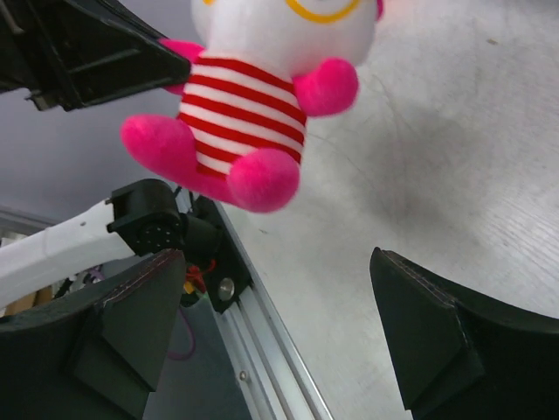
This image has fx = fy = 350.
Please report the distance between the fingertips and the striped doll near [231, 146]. 7.3 cm.
